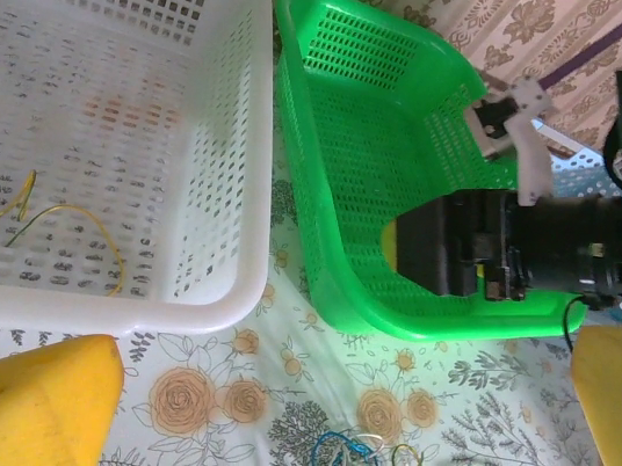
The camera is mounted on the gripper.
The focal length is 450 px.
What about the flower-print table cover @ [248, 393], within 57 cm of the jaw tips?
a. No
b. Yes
b.

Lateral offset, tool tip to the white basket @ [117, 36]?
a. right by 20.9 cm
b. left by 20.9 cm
b.

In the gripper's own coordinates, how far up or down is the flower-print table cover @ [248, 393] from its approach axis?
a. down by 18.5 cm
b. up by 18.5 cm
a.

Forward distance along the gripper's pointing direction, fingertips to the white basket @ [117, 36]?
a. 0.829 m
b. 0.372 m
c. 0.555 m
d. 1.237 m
b.

